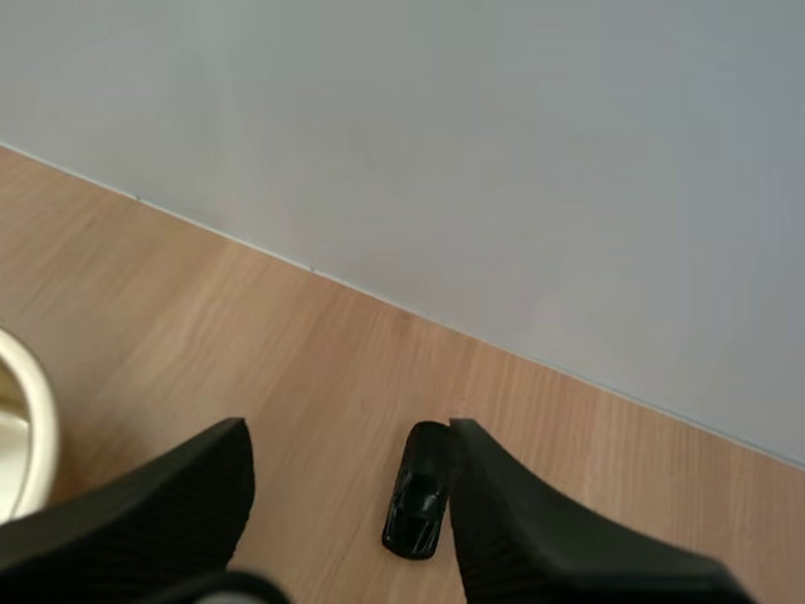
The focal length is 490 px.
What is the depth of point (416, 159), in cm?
22.3
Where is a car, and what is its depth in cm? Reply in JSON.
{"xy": [418, 506], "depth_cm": 23.7}
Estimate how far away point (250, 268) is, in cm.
32.6
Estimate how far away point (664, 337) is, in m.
0.250
